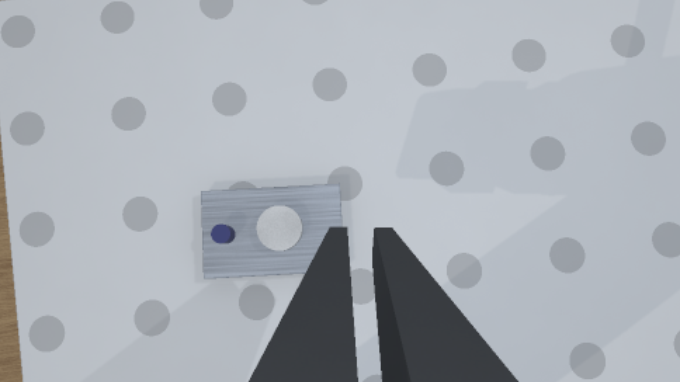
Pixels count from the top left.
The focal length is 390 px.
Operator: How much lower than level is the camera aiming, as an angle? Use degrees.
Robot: 81
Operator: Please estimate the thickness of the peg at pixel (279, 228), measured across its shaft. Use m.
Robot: 0.024
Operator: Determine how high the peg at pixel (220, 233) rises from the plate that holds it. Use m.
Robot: 0.011
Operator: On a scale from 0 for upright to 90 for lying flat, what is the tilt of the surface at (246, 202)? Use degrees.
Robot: 90
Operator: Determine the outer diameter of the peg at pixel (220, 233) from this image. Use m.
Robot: 0.010
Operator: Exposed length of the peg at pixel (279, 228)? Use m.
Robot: 0.007
